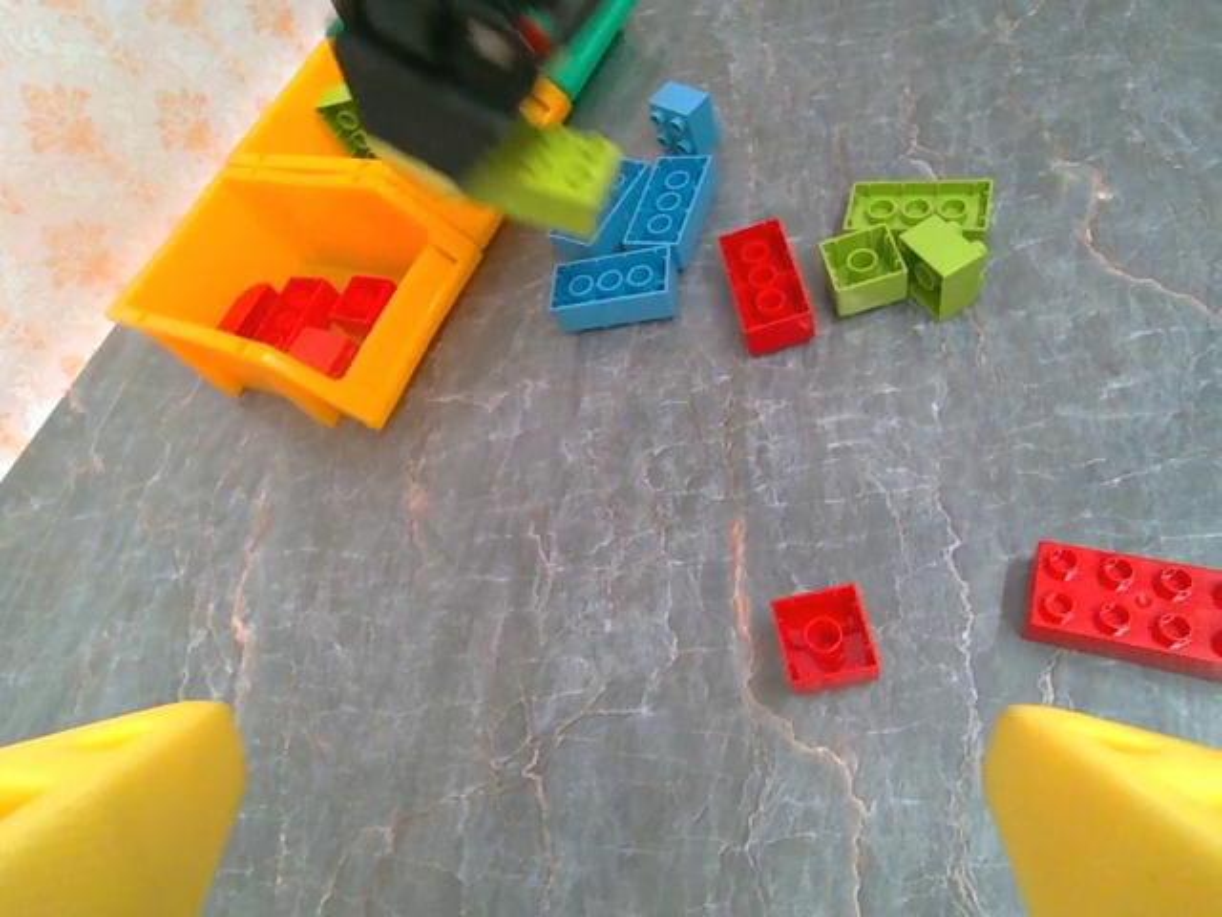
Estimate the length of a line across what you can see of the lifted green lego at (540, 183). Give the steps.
True size ~ 3.7 cm
Edges: (529, 224), (558, 125)
Apparent size = sqrt((558 - 529)**2 + (224 - 125)**2) = 103 px
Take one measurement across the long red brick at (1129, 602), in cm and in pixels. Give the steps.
True size ~ 3.4 cm
Edges: (1120, 656), (1137, 557)
Apparent size = sqrt((1137 - 1120)**2 + (656 - 557)**2) = 100 px
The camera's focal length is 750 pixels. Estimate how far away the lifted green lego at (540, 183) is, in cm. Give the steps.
Distance = focal length * true size / apparent size = 750 * 3.7 / 103 = 26.9 cm
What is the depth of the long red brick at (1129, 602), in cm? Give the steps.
Distance = focal length * true size / apparent size = 750 * 3.4 / 100 = 25.5 cm
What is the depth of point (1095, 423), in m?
0.296
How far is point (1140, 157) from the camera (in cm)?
34.6
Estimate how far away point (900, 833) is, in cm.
25.3
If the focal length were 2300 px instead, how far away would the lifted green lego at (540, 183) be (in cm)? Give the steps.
Distance = focal length * true size / apparent size = 2300 * 3.7 / 103 = 82.6 cm
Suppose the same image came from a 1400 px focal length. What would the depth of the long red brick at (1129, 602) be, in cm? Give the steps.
Distance = focal length * true size / apparent size = 1400 * 3.4 / 100 = 47.6 cm
